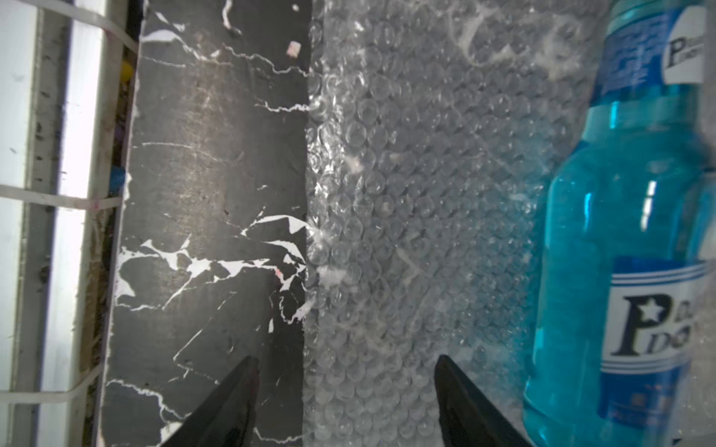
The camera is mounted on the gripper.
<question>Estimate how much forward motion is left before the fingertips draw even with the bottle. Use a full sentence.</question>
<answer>Projected onto the approach axis, the distance from the fingertips to the bottle comes to 20 millimeters.</answer>
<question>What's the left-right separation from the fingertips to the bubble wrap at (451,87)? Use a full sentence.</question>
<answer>The TCP must translate sideways to align with the bubble wrap at (451,87), by 48 millimeters to the right.</answer>
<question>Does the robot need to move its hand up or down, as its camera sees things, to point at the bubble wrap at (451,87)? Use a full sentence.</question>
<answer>To aim directly at the bubble wrap at (451,87), the end effector must shift, in its own camera frame, up.</answer>
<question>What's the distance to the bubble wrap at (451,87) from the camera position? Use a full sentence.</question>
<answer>In camera coordinates, the bubble wrap at (451,87) has a depth of 118 millimeters.</answer>
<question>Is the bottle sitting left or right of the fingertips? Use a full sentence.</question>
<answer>The side of the gripper that the bottle is on is the right.</answer>
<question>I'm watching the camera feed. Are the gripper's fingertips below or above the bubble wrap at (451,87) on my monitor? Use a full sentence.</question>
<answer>The gripper's fingertips appear below the bubble wrap at (451,87) in the 2D image.</answer>
